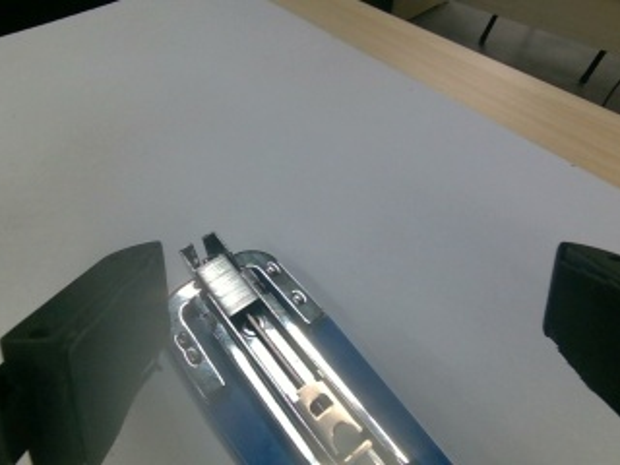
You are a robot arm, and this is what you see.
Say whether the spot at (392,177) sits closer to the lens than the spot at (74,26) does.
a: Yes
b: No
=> a
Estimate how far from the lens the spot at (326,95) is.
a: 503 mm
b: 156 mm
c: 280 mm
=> c
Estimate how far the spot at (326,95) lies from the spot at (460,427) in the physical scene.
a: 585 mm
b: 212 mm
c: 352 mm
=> b
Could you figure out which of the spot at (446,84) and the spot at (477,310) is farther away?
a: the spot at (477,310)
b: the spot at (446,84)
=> b
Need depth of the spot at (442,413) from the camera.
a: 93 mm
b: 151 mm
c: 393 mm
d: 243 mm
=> b
